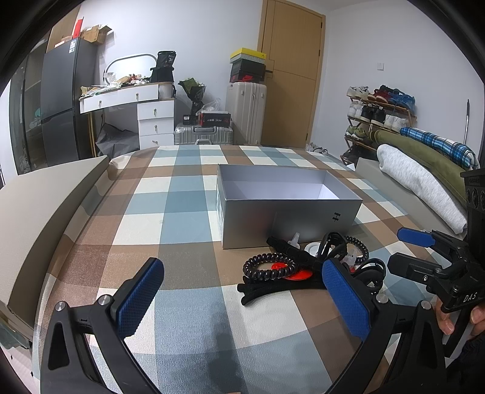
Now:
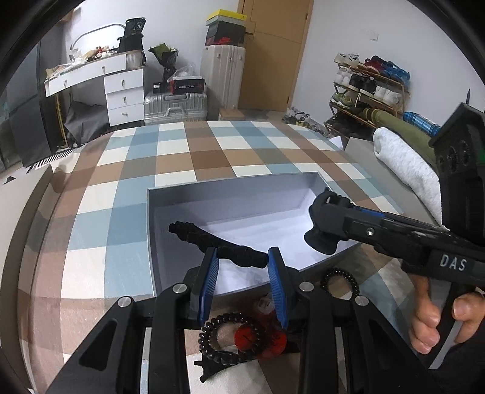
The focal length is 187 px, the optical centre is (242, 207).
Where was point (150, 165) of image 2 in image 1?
[197, 169]
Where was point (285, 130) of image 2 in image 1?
[304, 154]
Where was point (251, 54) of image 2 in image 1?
[271, 91]
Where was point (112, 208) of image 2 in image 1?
[168, 191]
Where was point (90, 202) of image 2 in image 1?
[145, 187]
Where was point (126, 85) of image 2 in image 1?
[158, 114]
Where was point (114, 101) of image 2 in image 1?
[145, 128]
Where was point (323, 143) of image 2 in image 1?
[336, 164]
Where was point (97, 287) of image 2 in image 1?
[153, 237]
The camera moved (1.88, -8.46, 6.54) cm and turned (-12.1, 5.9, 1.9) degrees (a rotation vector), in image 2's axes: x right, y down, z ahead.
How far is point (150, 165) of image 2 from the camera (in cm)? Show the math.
Same point in image 1: (197, 169)
Lens distortion: too large to triangulate
Depth by eye ≈ 29.0 cm
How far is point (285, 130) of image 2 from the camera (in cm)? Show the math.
Same point in image 1: (304, 154)
Lens distortion: too large to triangulate
Depth by eye ≈ 50.3 cm
